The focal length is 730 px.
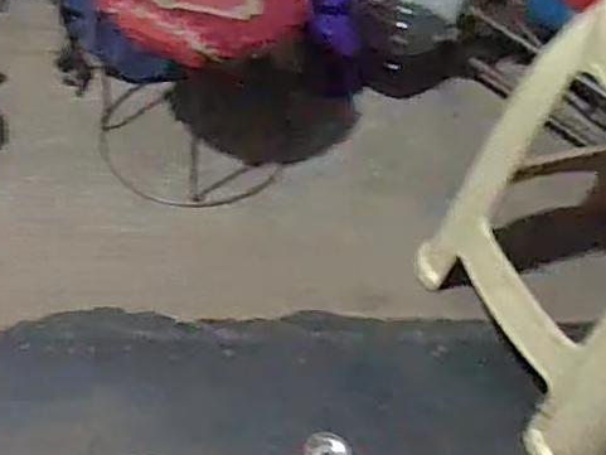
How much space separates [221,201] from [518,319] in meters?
0.40

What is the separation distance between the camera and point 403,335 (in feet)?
2.81

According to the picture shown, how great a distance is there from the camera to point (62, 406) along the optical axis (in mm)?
736

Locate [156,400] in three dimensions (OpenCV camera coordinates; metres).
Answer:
(-0.156, 0.184, 0.766)

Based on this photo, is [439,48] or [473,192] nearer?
[473,192]

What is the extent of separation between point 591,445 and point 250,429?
0.34m

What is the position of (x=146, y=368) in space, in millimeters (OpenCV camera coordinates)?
(-170, 154, 783)

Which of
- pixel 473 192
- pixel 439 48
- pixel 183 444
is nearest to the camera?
pixel 183 444

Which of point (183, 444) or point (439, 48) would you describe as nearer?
point (183, 444)

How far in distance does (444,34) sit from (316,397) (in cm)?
58.1

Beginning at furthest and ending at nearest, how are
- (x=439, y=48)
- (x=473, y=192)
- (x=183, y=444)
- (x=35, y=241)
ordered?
(x=439, y=48) → (x=35, y=241) → (x=473, y=192) → (x=183, y=444)

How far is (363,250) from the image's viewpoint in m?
0.98

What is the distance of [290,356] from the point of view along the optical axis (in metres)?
0.83

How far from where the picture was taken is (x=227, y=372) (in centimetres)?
80.3

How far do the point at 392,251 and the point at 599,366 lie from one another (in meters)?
0.33

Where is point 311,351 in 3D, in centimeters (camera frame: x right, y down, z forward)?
(0.9, 14.0, 83.4)

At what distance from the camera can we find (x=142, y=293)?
92.8cm

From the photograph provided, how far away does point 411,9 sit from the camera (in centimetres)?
108.5

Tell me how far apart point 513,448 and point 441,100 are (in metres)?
0.53

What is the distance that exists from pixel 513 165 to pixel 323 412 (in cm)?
32.8

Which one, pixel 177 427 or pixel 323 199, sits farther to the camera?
pixel 323 199

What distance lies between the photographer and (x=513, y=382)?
82.4 cm

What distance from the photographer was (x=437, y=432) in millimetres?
815
